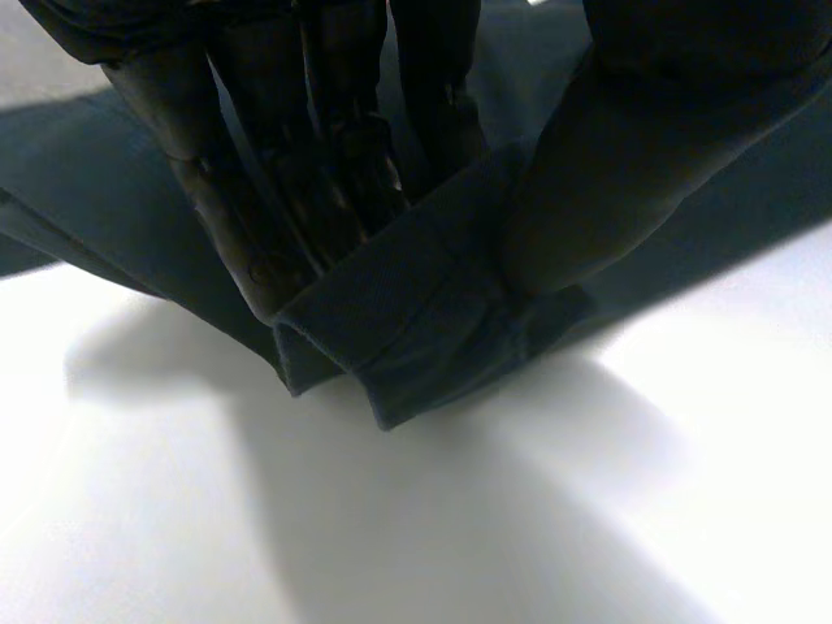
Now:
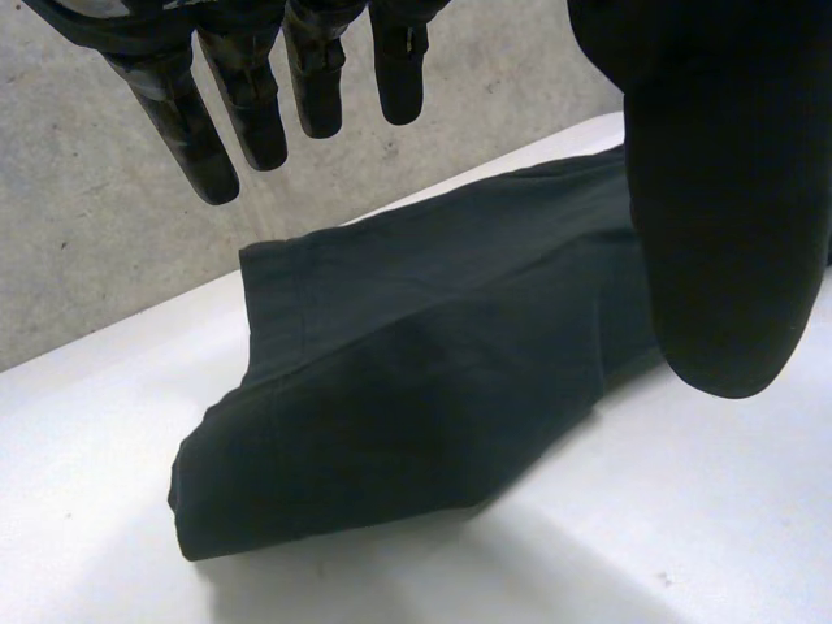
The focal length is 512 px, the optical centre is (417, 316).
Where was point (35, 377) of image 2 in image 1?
out of view
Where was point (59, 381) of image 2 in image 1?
out of view
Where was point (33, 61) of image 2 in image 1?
out of view
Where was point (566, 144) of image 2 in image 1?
out of view
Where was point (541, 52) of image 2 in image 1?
out of view
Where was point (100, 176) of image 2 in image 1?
out of view
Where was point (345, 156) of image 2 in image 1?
out of view
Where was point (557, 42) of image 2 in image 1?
out of view
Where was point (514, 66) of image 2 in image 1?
out of view
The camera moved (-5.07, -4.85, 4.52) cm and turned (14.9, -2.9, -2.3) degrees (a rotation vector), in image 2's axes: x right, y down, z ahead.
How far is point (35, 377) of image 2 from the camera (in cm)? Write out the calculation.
Match in image 1: out of view, so can't triangulate
Estimated depth ~ 50.5 cm
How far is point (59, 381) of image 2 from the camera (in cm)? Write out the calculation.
Match in image 1: out of view, so can't triangulate
Estimated depth ~ 48.3 cm
